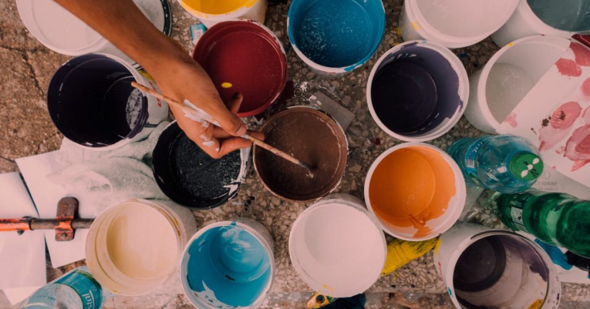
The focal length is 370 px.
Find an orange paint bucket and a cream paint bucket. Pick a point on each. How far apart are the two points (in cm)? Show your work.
Orange paint bucket: pixel (415, 191), depth ~ 49.7 cm
Cream paint bucket: pixel (137, 245), depth ~ 50.1 cm
Difference across the image ~ 38.6 cm
Depth difference = 50.1 - 49.7 = 0.4 cm
Straight-line distance = sqrt(difference across the image**2 + depth difference**2) = sqrt(38.6**2 + 0.4**2) = 38.6 cm
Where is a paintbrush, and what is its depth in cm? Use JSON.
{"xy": [209, 119], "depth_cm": 41.1}
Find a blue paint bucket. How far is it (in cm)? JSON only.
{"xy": [417, 91], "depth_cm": 50.3}
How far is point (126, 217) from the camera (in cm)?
50.3
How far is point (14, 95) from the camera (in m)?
0.554
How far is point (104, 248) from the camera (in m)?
0.488
